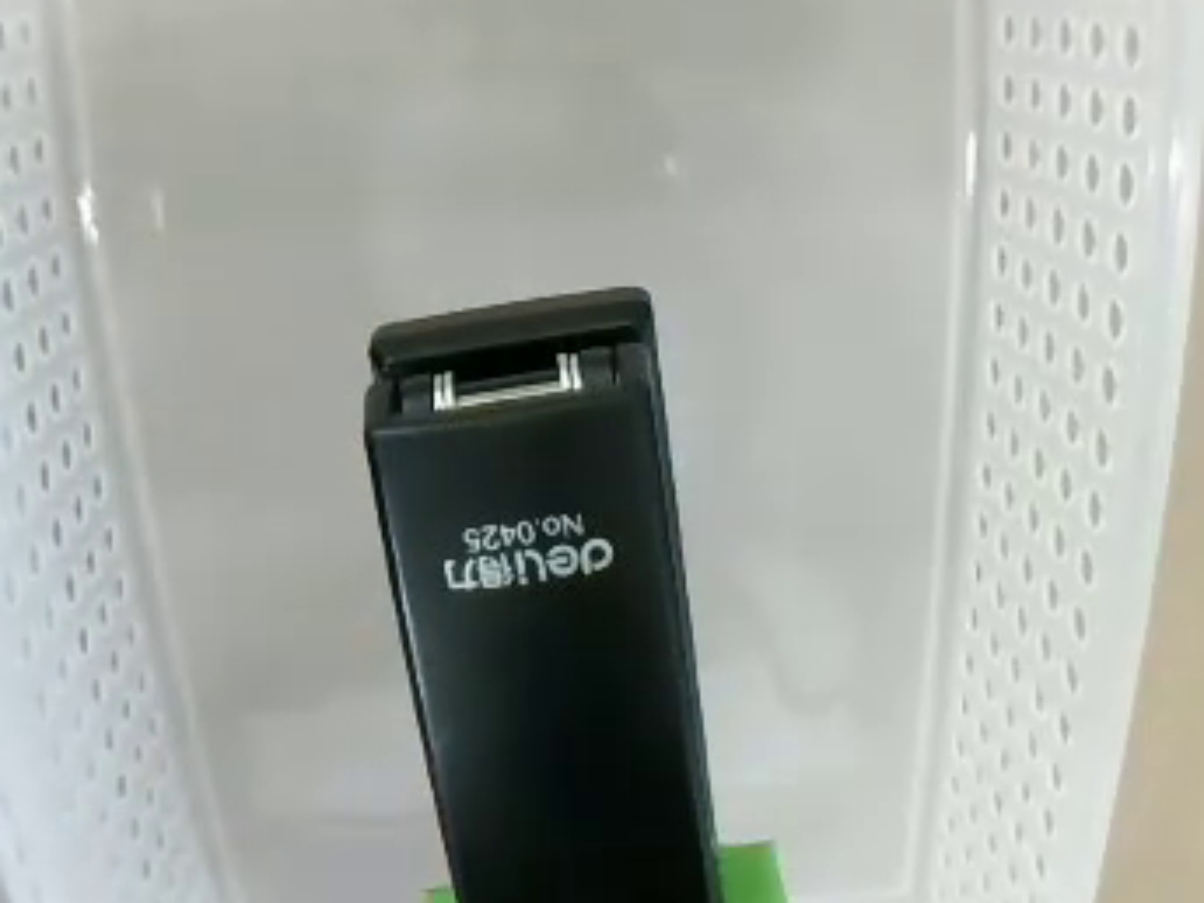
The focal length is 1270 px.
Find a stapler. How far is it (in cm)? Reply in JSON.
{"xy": [554, 775], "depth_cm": 12.2}
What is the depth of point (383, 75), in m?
0.23
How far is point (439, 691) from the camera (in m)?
0.12
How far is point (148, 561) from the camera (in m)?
0.28
